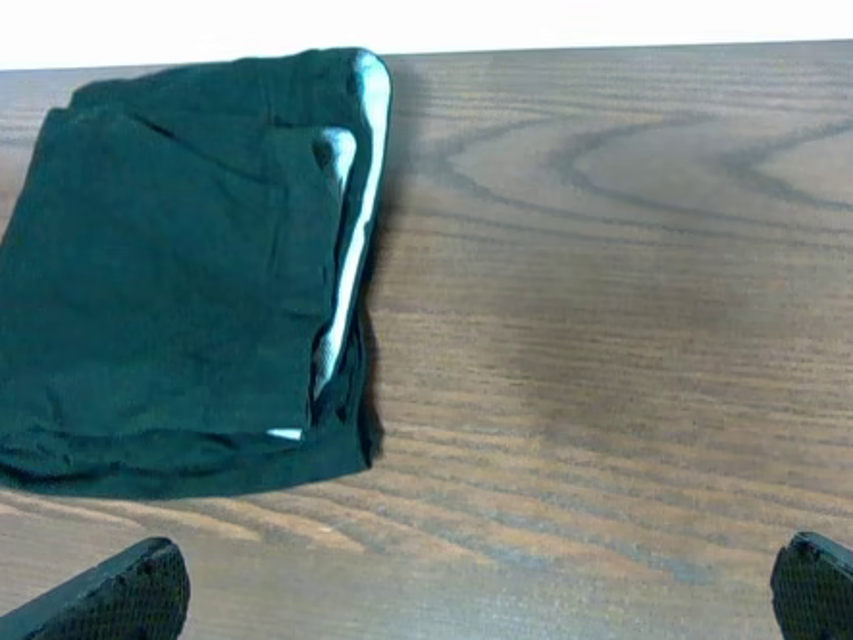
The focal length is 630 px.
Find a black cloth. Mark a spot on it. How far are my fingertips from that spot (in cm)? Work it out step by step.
Where the fingertips would meet: pixel (476, 570), depth ≈ 9.5 cm
Black cloth: pixel (158, 299), depth ≈ 36.1 cm
Ahead = object depth − fingertip depth = 36.1 − 9.5 = 26.6 cm
Right of the fingertips ≈ -18.7 cm
Down from the fingertips ≈ -6.2 cm
Straight-line distance = √(ahead² + right² + down²) = √(26.6² + (-18.7)² + (-6.2)²) = 33.1 cm
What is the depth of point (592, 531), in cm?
32.6
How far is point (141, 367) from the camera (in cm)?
34.6
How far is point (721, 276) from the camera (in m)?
0.365
